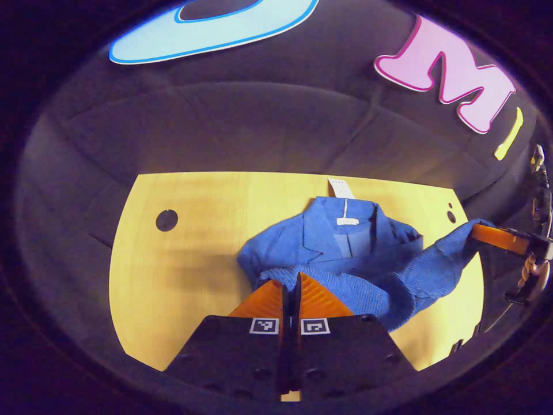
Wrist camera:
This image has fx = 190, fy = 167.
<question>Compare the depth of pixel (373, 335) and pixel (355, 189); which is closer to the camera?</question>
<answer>pixel (373, 335)</answer>
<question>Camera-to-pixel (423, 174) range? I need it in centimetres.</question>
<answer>49.2 cm</answer>
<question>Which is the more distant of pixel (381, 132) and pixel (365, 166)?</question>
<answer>pixel (365, 166)</answer>
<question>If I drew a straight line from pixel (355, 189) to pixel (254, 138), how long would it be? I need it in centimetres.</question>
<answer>32.6 cm</answer>
